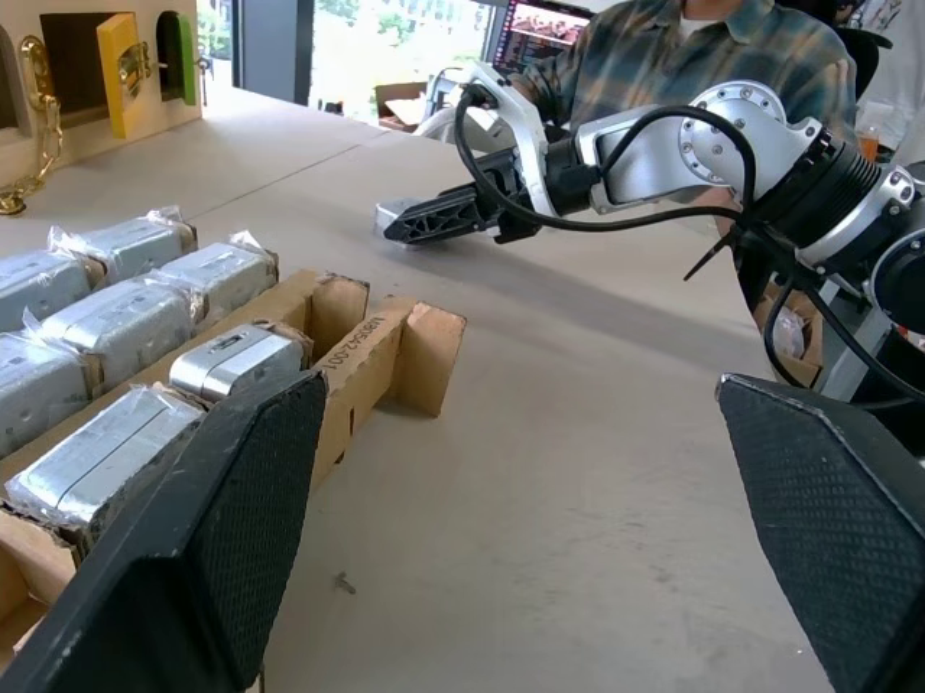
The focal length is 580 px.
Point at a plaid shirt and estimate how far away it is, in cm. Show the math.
Position in the image: (630, 61)
Edge pixels: (556, 56), (854, 73)
Size in the image = sqrt((854 - 556)**2 + (73 - 56)**2) = 298 px
Actual size ~ 50.4 cm
Depth = focal length * actual size / size in the image = 580 * 50.4 / 298 = 98.1 cm
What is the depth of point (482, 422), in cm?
26.5
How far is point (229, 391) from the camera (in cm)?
18.1
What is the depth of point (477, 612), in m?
0.187
